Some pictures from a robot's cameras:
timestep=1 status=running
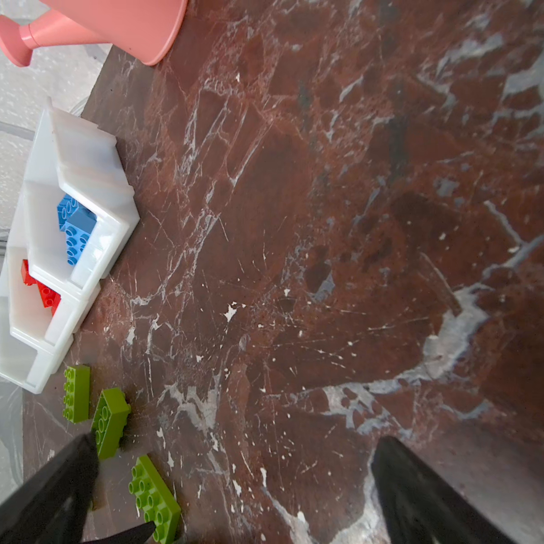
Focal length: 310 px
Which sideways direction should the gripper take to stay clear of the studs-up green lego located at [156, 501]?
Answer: Right.
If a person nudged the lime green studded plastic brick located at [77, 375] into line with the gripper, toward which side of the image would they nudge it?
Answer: Right.
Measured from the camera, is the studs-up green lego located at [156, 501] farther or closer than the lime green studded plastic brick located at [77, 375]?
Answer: Closer.
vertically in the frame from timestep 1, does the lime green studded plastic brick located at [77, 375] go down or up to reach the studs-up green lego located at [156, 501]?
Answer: Down.
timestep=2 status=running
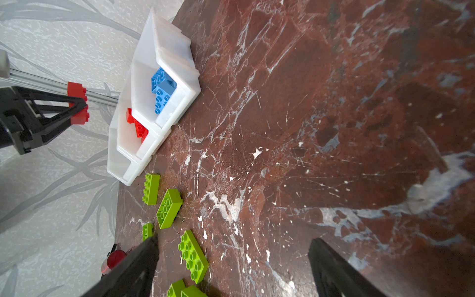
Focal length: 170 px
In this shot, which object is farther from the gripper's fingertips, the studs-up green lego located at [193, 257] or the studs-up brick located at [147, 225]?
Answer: The studs-up brick.
